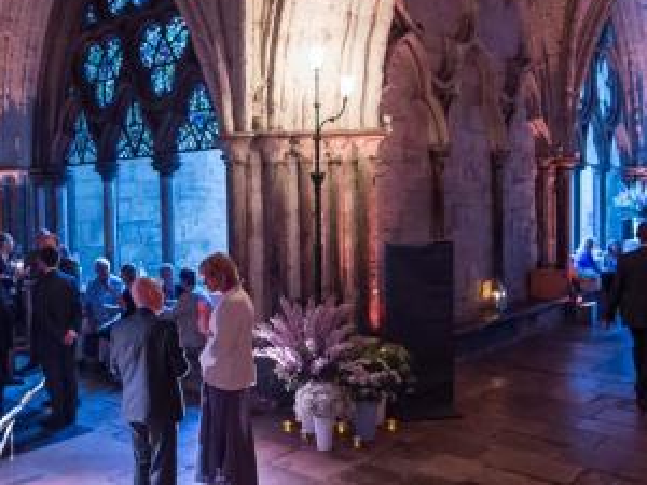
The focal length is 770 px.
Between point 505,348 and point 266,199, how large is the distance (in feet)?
13.8

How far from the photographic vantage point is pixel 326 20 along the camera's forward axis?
736 cm

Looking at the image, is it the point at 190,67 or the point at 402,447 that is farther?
the point at 190,67

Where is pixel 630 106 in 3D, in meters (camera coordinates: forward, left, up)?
(17.58, -6.40, 2.92)

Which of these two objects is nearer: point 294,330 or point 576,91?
point 294,330

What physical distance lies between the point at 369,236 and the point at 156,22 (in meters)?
4.80

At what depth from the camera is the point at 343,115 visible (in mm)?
7587

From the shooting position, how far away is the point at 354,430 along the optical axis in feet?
20.3

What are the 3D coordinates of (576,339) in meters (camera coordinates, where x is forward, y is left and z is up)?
(10.60, -3.18, -1.24)

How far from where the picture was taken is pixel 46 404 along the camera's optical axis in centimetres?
690

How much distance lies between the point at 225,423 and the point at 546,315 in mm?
7870

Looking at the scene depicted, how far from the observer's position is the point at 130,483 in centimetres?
509

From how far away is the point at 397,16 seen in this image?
9.23 meters

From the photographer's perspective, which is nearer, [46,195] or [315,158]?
[315,158]

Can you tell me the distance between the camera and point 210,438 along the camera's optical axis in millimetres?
4603

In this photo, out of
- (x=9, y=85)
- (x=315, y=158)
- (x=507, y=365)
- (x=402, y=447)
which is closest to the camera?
(x=402, y=447)

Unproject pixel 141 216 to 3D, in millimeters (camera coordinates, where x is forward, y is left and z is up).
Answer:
(11157, 2731, 387)

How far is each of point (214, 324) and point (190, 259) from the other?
249 inches

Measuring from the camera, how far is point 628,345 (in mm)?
10131

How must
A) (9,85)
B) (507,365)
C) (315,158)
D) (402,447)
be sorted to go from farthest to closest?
(9,85) → (507,365) → (315,158) → (402,447)

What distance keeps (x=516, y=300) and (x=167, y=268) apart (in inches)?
214

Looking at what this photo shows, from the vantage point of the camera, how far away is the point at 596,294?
12.2 meters

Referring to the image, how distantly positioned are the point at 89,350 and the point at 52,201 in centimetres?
409
